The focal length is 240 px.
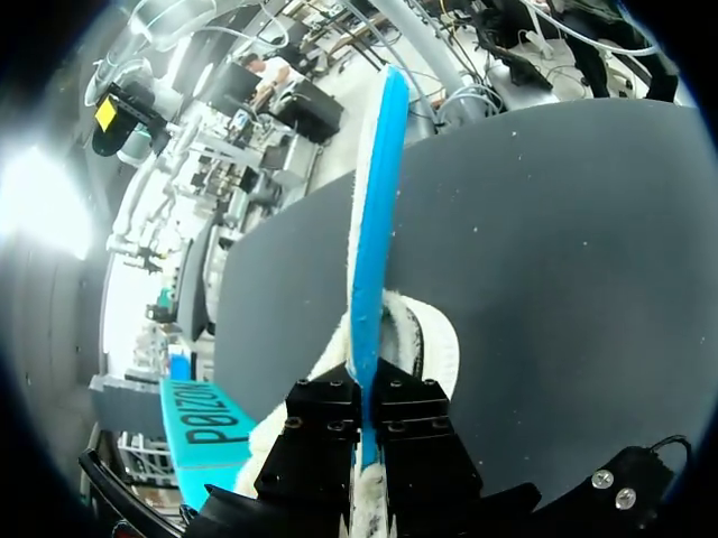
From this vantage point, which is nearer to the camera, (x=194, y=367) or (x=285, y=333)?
(x=285, y=333)

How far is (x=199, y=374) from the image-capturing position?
0.949 meters

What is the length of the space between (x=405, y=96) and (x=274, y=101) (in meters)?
2.325

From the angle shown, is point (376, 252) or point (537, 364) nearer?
point (376, 252)

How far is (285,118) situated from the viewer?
64.43 inches

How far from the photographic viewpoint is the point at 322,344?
0.237 meters

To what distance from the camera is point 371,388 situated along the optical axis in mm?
85

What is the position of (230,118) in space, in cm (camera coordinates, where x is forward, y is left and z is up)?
(160.2, 126.9, 148.0)

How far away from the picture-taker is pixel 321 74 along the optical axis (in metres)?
2.756

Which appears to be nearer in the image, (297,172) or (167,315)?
(297,172)

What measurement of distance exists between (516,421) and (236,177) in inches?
151.56

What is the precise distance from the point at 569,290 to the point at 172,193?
223.9 cm

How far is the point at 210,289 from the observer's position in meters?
1.024

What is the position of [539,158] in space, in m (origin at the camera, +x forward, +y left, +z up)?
(0.130, -0.135, 0.090)

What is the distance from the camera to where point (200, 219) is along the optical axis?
329.6 cm

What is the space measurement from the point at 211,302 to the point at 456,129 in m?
1.244

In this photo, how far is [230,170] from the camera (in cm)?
297.5
